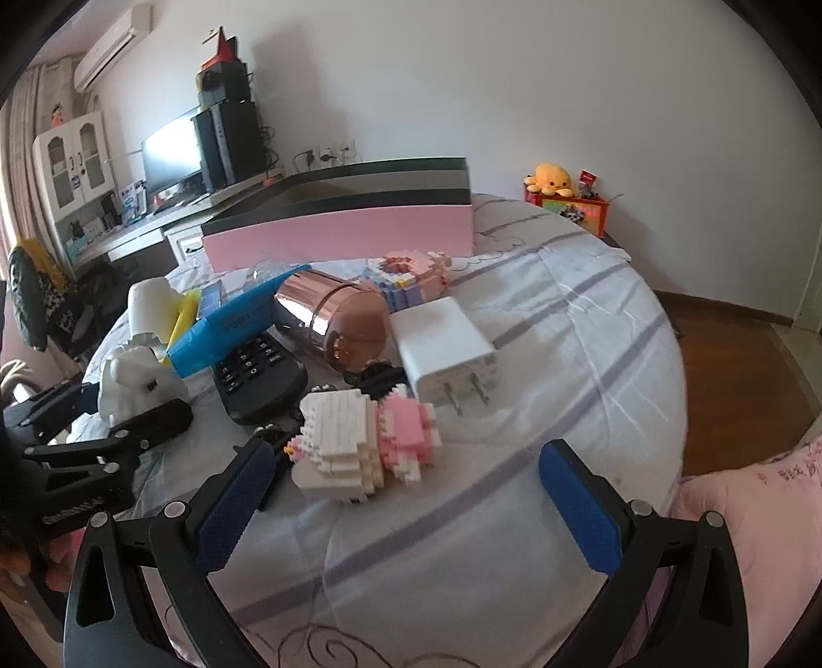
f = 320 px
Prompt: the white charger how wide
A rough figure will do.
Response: about 4 cm

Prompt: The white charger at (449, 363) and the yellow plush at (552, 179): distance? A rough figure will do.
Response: about 118 cm

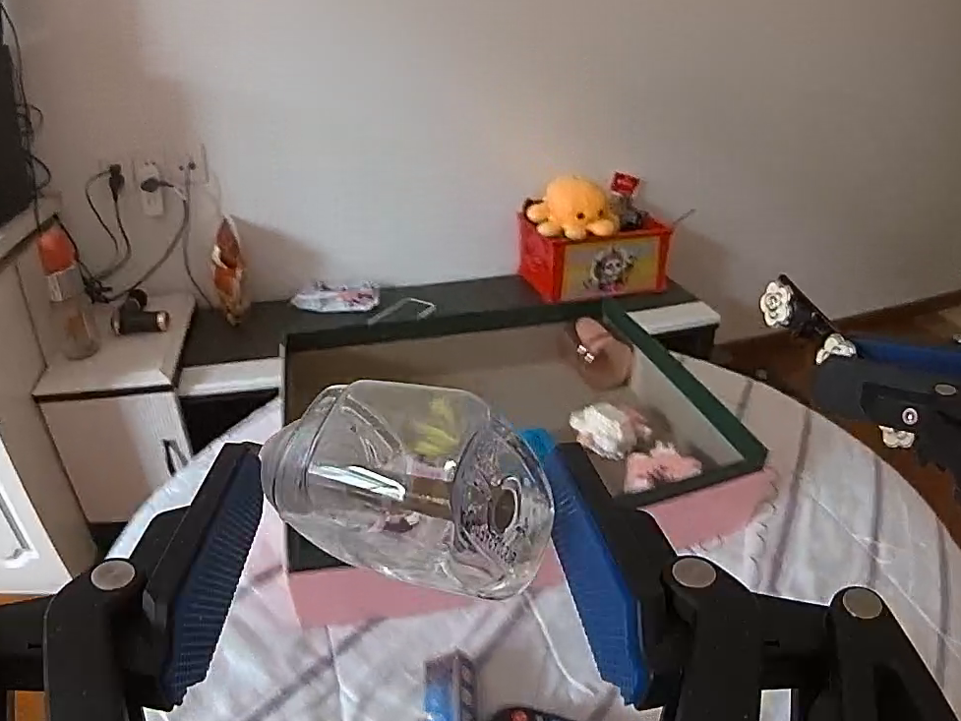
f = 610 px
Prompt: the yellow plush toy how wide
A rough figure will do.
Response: about 18 cm

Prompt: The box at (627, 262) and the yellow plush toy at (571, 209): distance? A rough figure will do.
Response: about 19 cm

